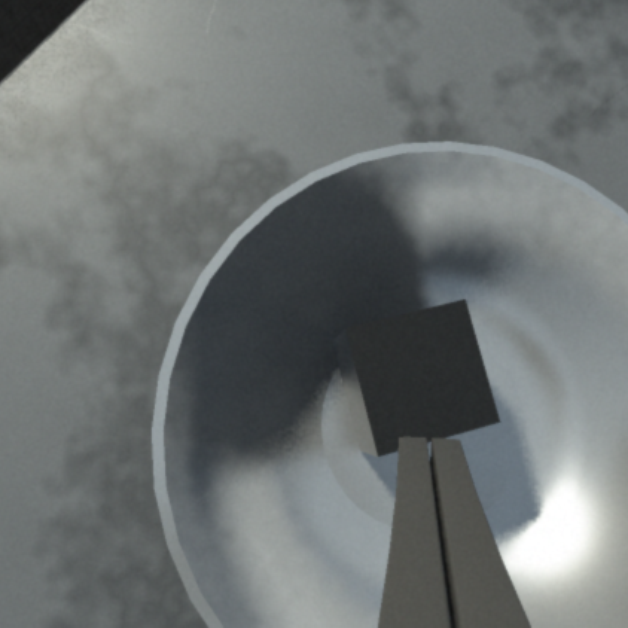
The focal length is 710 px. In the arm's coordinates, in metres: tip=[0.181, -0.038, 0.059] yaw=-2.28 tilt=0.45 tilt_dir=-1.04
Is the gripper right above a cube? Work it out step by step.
Cube: at (414, 377)
Going straight down, the gripper lands at: (351, 436)
Offset right in the image ≈ 0.013 m
Offset up in the image ≈ 0.019 m
Image right, in the arm's axes = (cos(yaw), sin(yaw)) = (cos(-2.28), sin(-2.28)) = (-0.651, -0.759)
Image up, in the arm's axes = (-sin(yaw), cos(yaw)) = (0.759, -0.651)
Move = offset right * image right + offset up * image up = 0.013 * (-0.651, -0.759) + 0.019 * (0.759, -0.651) = (0.006, -0.022) m
Goal = tip + move = (0.181, -0.038) + (0.006, -0.022) = (0.187, -0.060) m
Length of the move = sqrt(0.006^2 + (-0.022)^2) = 0.023 m
Lined up (within 0.02 m)? 0.023 >= 0.02, so no
